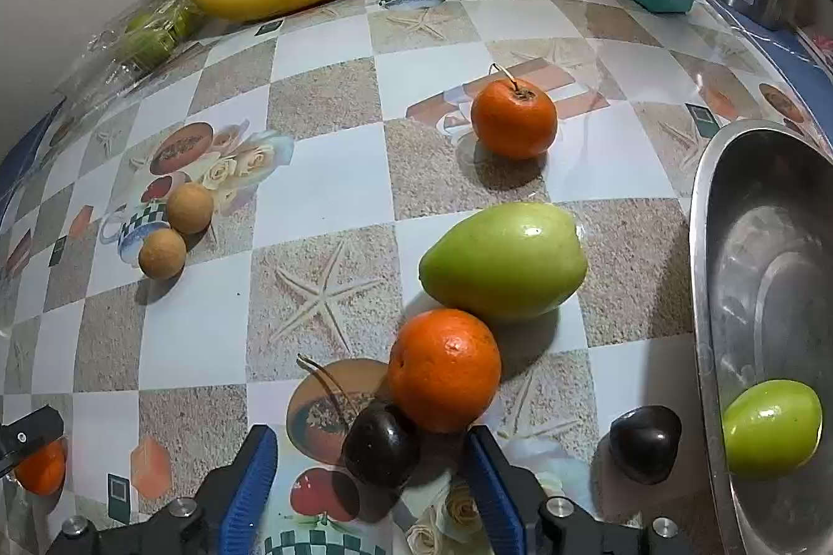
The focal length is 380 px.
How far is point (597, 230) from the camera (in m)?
0.132
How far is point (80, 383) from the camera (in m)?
0.183
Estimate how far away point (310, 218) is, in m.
0.166
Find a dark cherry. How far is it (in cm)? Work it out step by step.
Pixel: (381, 446)
Endpoints: (349, 429), (417, 463)
Span in pixels = √((417 − 349)² + (463 − 429)²) = 76 px
Actual span ≈ 2.4 cm
Depth = focal length × actual span ÷ span in pixels = 380 × 2.4 ÷ 76 = 12.0 cm
